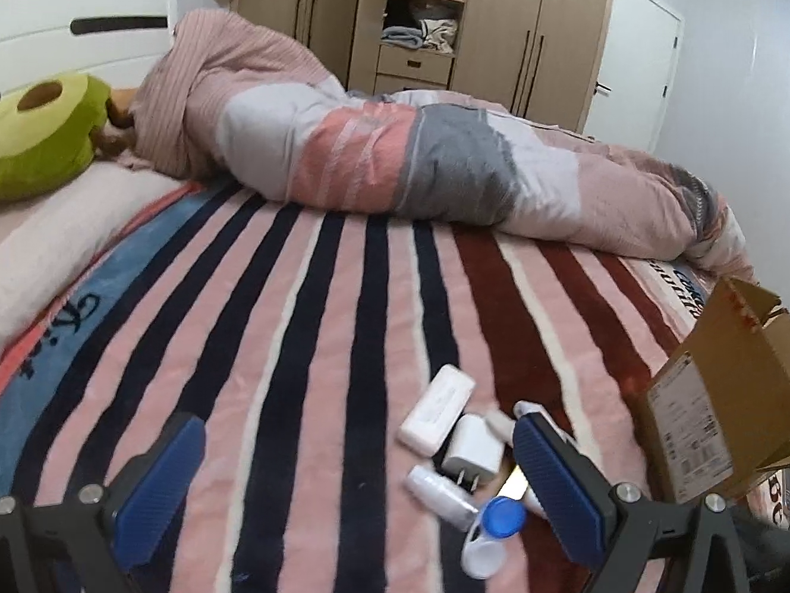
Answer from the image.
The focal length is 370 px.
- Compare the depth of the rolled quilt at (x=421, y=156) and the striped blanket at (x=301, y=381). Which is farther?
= rolled quilt
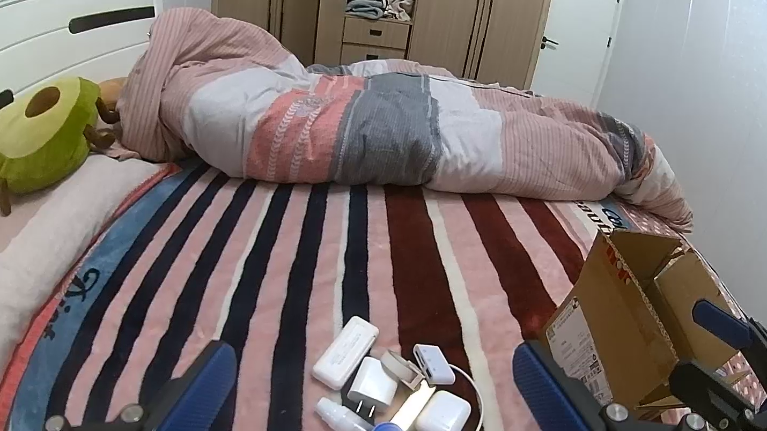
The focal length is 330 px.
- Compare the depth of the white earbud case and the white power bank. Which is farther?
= white power bank
